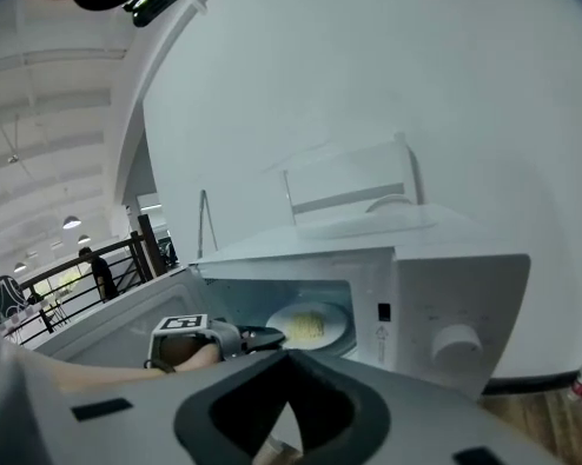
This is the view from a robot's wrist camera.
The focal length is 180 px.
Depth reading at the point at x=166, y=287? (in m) 0.255 m.
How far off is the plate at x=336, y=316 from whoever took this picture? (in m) 0.351 m.
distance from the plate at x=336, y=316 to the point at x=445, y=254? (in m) 0.310 m.
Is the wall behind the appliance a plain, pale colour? Yes, it's plain and pale.
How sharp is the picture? Somewhat soft and hazy
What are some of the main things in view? An open microwave, a plate of food, a hand, a gripper and a railing
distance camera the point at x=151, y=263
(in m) 1.973 m.
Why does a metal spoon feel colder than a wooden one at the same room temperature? Metal conducts heat away from your skin faster than wood does.
